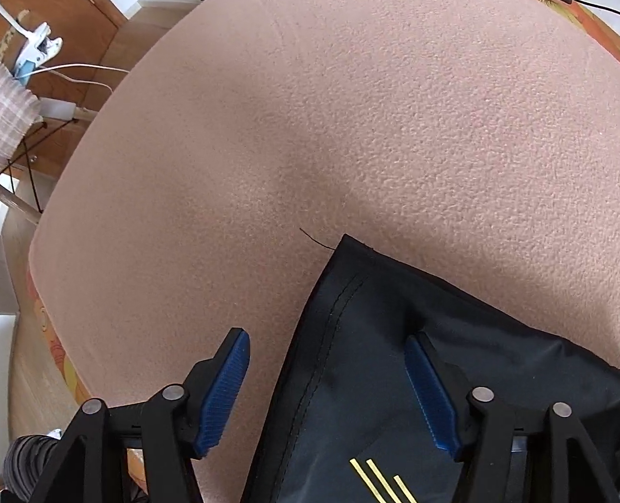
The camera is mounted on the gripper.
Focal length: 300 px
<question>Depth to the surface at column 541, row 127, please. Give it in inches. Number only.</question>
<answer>4.4</answer>
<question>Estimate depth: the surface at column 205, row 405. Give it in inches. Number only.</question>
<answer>2.8</answer>
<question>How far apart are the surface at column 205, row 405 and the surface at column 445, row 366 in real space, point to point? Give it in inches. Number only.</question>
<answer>2.9</answer>
